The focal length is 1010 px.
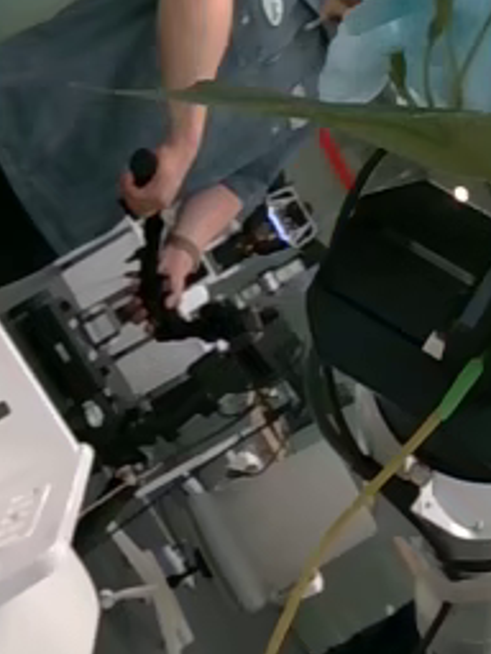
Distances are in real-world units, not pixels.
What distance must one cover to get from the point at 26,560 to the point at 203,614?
13.181ft

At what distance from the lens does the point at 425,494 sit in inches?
19.33

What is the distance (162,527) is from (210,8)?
3.239m

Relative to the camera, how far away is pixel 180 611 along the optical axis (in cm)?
390.9

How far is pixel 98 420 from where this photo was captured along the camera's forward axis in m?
1.428

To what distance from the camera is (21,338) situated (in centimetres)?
450.6

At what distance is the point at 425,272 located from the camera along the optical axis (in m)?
0.307

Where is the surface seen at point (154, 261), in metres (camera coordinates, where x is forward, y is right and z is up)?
(1.878, -0.168, 0.119)

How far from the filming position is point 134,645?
359.6cm

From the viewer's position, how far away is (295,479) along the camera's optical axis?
3.696 metres

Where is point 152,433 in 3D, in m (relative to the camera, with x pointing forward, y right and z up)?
(1.368, -0.127, -0.146)

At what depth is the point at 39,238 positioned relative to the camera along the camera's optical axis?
5.709 feet

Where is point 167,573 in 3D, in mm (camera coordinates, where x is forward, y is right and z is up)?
(4194, -328, -1043)

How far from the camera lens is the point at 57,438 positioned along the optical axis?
3.011 ft

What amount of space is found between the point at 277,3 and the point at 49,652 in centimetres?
107.7
